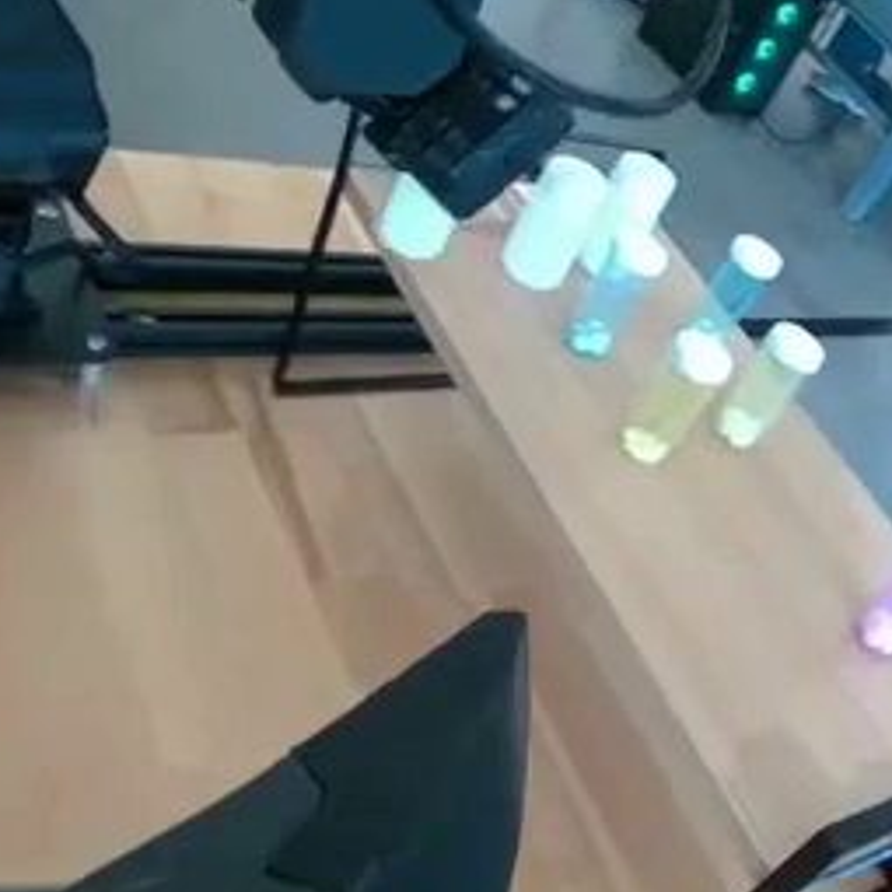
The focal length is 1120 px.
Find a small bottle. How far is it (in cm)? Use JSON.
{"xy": [697, 372], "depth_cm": 47.4}
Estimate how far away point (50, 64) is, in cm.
48.9
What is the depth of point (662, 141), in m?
3.423
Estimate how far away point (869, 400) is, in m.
2.896
